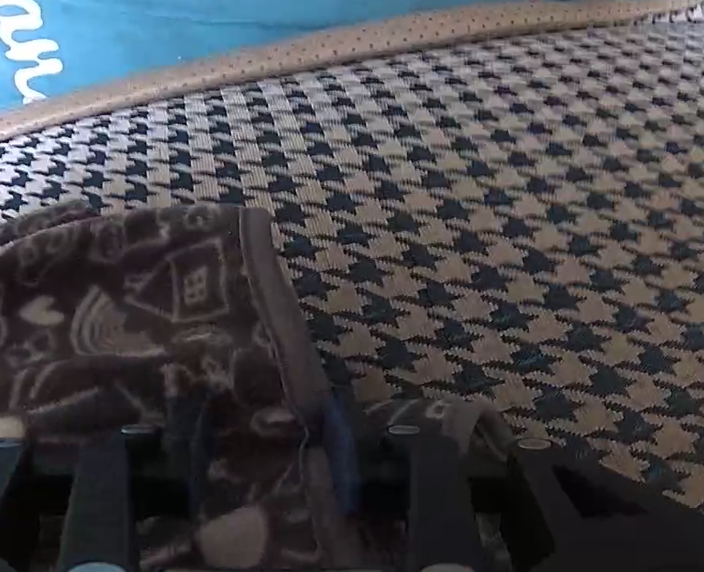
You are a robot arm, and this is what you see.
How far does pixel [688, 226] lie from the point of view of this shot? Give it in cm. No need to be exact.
27 cm.
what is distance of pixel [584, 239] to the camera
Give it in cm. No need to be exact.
27 cm.
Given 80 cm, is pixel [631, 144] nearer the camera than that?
Yes.
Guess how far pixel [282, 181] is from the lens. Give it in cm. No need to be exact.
30 cm.
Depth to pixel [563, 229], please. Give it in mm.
271 mm.
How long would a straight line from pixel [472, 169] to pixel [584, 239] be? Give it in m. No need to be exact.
0.07 m.
